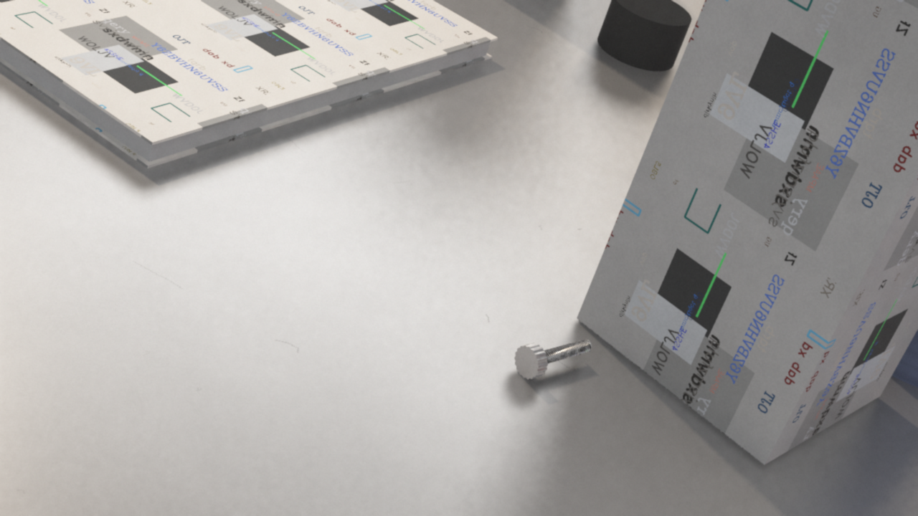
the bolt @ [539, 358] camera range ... 0.39 meters
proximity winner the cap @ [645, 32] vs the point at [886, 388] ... The point at [886, 388]
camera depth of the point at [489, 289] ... 0.43 meters
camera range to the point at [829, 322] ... 0.37 meters
